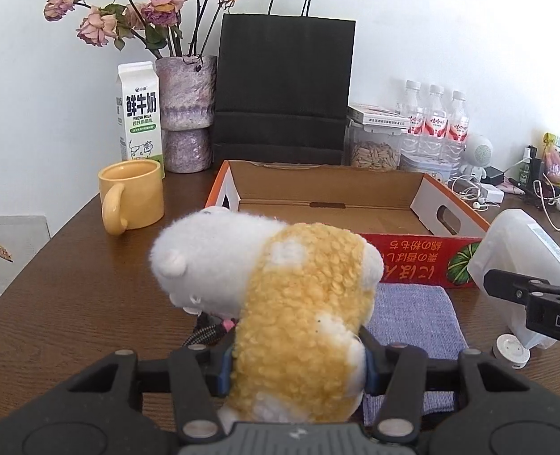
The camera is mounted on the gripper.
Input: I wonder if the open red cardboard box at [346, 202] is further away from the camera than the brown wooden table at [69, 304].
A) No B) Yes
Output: B)
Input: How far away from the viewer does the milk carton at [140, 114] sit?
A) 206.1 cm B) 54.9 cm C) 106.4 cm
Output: B)
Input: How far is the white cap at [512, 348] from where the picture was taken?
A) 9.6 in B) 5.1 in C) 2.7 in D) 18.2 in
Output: A)
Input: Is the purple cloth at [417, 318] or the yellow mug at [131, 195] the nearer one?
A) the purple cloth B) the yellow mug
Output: A)
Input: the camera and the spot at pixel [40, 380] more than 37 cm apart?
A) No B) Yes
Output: A)
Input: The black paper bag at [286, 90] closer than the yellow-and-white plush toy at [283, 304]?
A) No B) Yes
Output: A)
